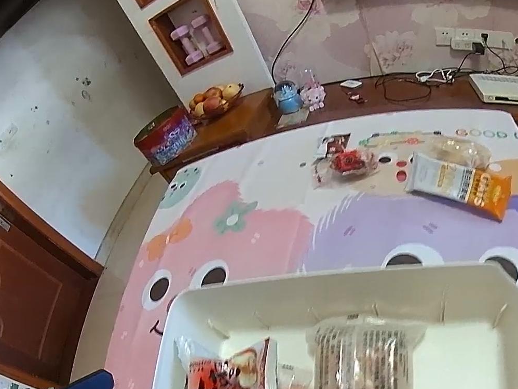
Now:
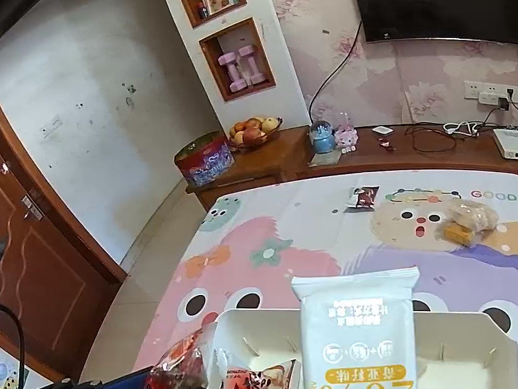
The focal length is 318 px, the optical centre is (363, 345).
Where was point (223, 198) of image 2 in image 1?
[183, 169]
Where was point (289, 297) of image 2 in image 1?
[258, 265]
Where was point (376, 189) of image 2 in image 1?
[348, 136]
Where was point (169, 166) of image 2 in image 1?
[131, 151]
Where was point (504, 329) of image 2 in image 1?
[514, 280]
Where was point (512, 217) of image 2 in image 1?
[504, 155]
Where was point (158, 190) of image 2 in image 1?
[124, 178]
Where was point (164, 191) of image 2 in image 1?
[132, 177]
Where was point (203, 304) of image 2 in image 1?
[166, 287]
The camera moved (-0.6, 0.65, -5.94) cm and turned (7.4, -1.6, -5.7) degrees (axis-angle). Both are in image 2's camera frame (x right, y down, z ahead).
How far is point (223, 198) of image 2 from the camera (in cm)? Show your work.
Same point in image 1: (183, 169)
Lens distortion: too large to triangulate
Estimated depth ≈ 63.4 cm
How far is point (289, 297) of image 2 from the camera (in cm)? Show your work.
Same point in image 1: (258, 265)
Lens distortion: too large to triangulate
Estimated depth ≈ 43.7 cm
